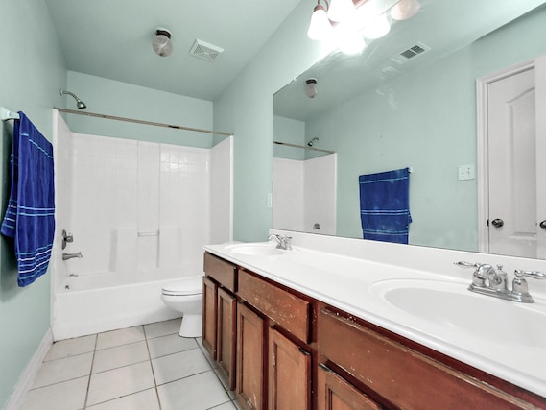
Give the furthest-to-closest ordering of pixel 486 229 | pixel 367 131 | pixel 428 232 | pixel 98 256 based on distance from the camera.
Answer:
1. pixel 98 256
2. pixel 367 131
3. pixel 428 232
4. pixel 486 229

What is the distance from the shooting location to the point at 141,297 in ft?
7.73

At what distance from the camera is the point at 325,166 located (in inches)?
62.4

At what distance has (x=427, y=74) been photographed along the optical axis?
3.56ft

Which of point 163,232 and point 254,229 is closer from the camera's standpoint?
point 254,229

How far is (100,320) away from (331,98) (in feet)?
8.19

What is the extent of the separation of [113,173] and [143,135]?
54 cm

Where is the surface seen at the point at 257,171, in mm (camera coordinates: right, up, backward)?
(-132, 294, -2276)

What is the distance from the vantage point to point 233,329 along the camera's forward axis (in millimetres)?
1324

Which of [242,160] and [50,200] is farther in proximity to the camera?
[242,160]

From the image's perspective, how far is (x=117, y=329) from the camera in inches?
88.7

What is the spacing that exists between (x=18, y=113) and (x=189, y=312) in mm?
1655

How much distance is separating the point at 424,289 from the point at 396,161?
61 cm

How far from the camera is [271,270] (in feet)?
3.45

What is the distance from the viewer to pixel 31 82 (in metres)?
1.57

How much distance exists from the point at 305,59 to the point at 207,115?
1.95 m

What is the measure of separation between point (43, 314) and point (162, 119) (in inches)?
86.6

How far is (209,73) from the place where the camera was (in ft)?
8.86

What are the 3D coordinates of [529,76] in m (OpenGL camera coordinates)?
(0.80, 0.40, -0.79)

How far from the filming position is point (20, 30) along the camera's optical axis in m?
1.40

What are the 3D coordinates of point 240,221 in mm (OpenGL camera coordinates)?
(-317, -160, -2553)

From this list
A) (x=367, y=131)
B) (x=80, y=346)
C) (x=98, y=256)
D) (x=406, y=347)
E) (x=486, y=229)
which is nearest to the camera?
(x=406, y=347)

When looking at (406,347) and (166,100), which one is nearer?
(406,347)
